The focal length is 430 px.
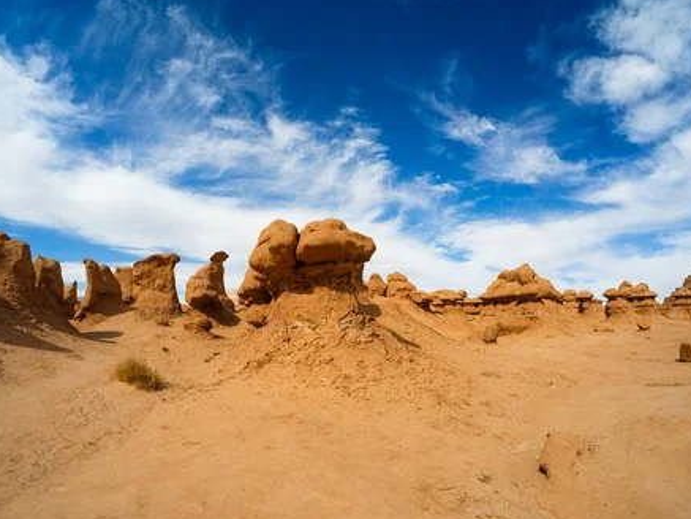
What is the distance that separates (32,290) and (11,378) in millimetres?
5906

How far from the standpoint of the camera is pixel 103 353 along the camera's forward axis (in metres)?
11.6

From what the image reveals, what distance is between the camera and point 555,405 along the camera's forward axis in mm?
8015

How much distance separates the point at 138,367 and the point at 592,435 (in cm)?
745

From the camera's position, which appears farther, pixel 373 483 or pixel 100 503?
pixel 373 483

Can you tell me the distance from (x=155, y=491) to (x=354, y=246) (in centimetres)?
548

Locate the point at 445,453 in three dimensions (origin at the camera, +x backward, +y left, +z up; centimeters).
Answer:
(-548, -127, -248)

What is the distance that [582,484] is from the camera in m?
4.59

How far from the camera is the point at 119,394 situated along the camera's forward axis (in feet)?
23.8

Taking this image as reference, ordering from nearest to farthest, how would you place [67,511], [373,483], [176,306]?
[67,511]
[373,483]
[176,306]

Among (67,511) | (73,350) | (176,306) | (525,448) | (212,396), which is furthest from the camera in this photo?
(176,306)

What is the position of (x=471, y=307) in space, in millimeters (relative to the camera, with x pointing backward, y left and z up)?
(-21366, -6270, -2416)

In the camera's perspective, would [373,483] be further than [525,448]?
No

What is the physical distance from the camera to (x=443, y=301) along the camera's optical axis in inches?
879

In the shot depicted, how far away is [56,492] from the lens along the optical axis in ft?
12.6

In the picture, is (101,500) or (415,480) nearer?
(101,500)

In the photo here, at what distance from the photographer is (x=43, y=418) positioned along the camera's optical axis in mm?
5888

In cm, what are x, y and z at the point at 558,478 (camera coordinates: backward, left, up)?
(-471, -234, -240)

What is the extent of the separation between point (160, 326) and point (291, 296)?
10378 mm

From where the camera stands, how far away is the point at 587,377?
1048 cm

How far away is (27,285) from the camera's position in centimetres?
1214

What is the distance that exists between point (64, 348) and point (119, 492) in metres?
8.41

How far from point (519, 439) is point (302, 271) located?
190 inches
